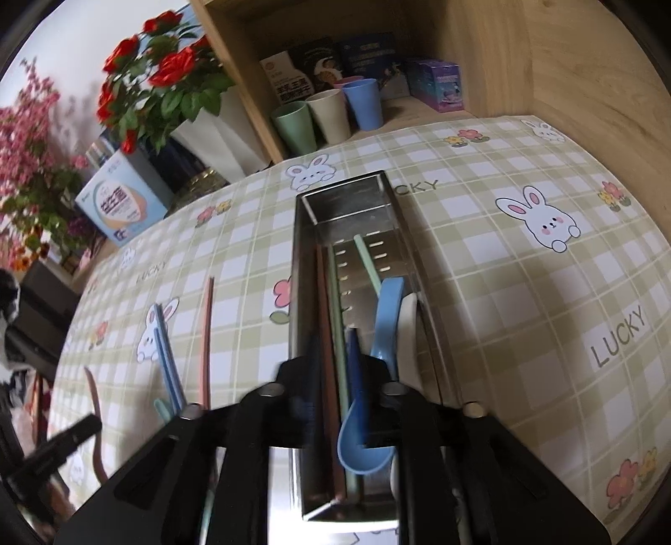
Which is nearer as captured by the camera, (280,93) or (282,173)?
(282,173)

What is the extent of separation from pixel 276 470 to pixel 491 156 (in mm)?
423

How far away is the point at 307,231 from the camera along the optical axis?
251 millimetres

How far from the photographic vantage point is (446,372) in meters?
0.122

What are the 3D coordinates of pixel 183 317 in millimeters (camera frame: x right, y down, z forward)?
(-176, 47, 272)

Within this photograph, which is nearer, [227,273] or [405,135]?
[227,273]

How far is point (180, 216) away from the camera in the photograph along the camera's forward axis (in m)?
0.460

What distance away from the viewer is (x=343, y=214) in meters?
0.281

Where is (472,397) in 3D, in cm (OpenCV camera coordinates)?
(9.2, 7.8, 13.9)

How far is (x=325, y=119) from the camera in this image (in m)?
0.425

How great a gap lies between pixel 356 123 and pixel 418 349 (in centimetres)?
48.2

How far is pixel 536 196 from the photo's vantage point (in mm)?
214

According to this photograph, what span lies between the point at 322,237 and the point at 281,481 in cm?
23.0

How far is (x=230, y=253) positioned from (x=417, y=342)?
0.250 meters

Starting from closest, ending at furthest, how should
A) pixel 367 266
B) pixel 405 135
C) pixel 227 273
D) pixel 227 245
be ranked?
pixel 367 266 → pixel 227 273 → pixel 227 245 → pixel 405 135

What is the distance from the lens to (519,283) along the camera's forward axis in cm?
17.2

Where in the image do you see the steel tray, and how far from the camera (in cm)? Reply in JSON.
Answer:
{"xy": [302, 268], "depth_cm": 20.8}

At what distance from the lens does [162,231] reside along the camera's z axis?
0.456 metres
